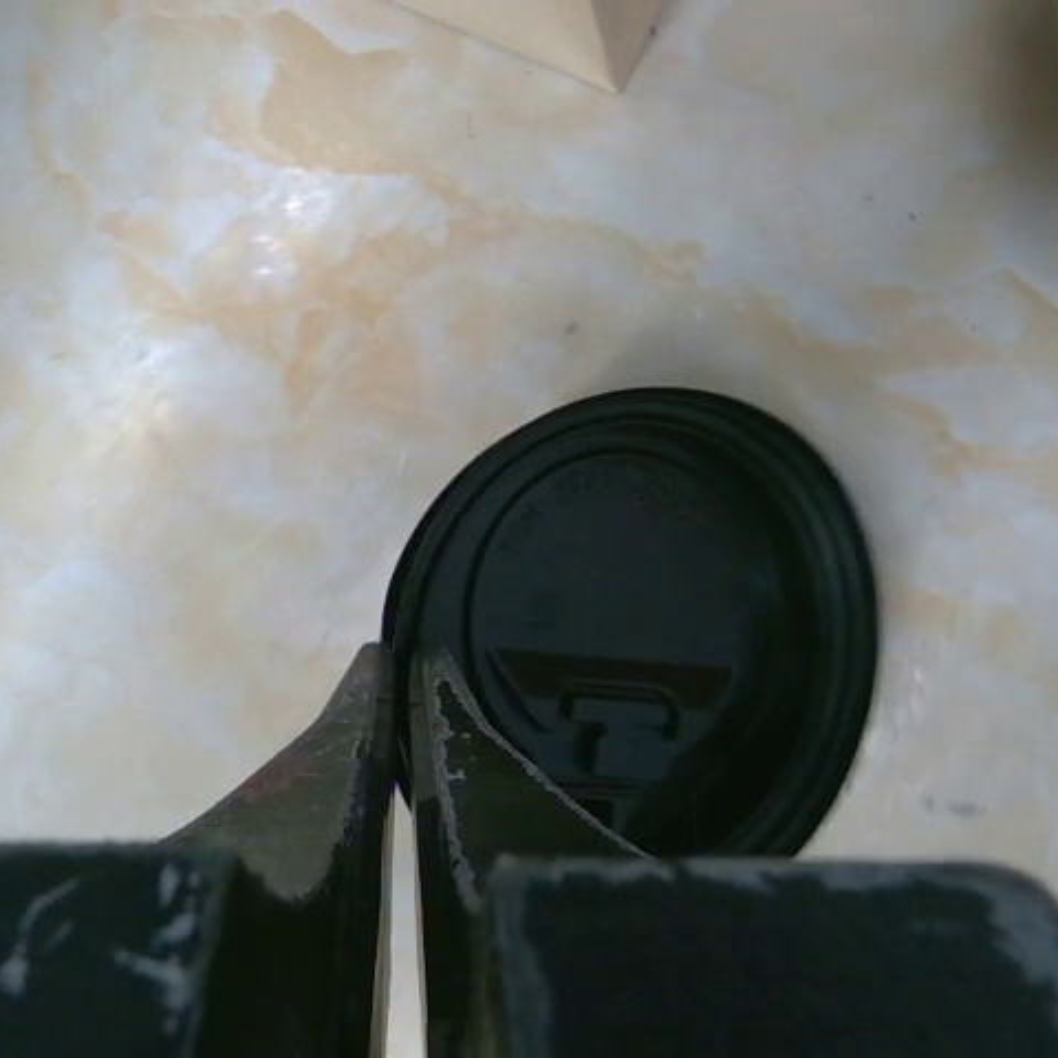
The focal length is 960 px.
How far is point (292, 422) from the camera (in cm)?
20.6
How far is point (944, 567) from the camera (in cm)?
18.1
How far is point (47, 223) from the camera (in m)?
0.21
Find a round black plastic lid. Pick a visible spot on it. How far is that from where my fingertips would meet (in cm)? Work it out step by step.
Where the fingertips would meet: pixel (407, 667), depth ≈ 14.9 cm
Round black plastic lid: pixel (635, 571), depth ≈ 16.9 cm
Ahead = object depth - fingertip depth = 16.9 - 14.9 = 2.0 cm
Right of the fingertips ≈ 4.0 cm
Down from the fingertips ≈ -1.4 cm
Distance = √(ahead² + right² + down²) = √(2.0² + 4.0² + (-1.4)²) = 4.7 cm
